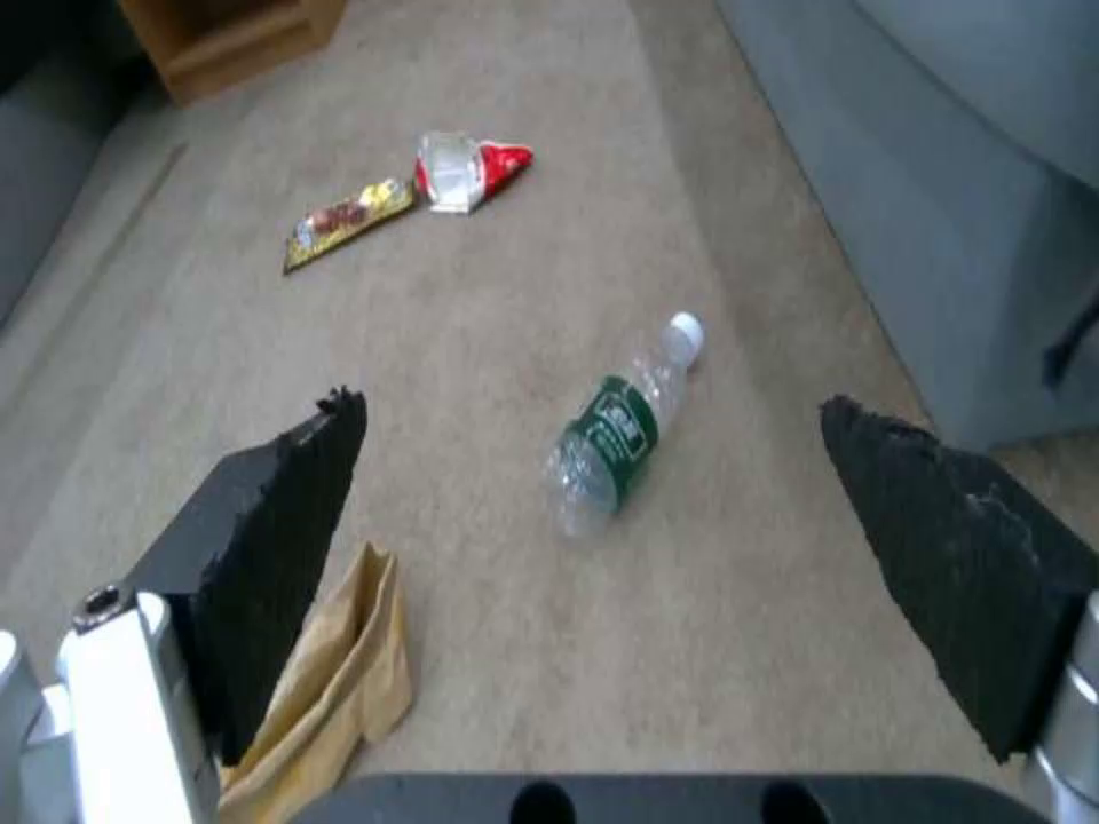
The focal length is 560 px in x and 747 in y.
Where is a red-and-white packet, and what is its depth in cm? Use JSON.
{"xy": [459, 169], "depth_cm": 74.0}
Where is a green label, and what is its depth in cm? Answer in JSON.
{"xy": [616, 421], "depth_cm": 41.3}
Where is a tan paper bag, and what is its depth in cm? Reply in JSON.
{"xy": [345, 684], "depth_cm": 38.1}
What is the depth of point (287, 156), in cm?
101.7
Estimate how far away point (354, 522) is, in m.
0.509
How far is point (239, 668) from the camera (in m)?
0.071
